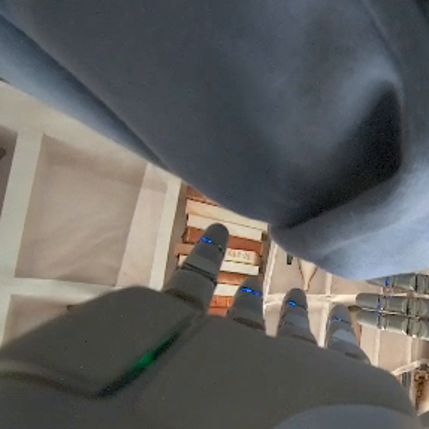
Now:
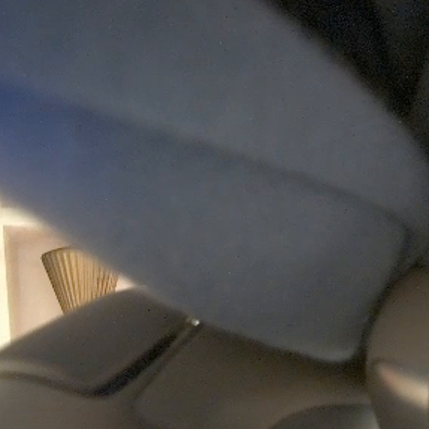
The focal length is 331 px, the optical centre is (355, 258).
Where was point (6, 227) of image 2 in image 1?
[14, 296]
